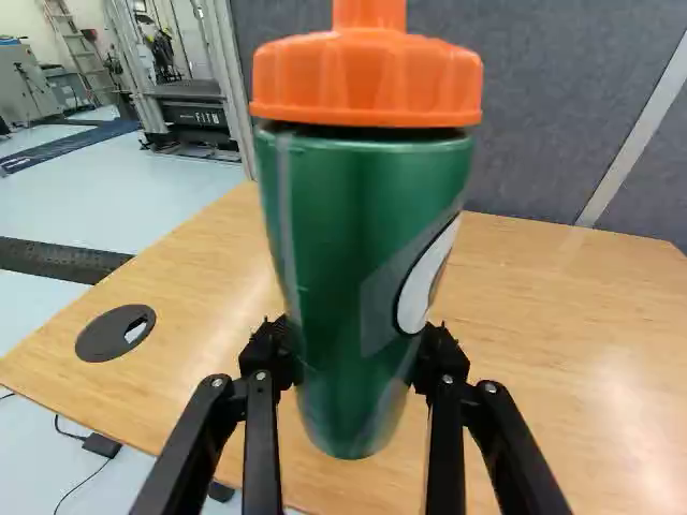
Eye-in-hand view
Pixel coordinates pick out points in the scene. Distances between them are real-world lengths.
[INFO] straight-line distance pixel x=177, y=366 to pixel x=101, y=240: 1.922 meters
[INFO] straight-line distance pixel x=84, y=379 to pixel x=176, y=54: 7.570 meters
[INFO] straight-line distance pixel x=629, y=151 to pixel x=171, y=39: 7.673 meters
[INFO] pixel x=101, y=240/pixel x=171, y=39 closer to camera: Pixel x=101, y=240
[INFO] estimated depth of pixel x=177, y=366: 0.308 meters
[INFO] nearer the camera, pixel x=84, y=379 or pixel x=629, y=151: Pixel x=84, y=379
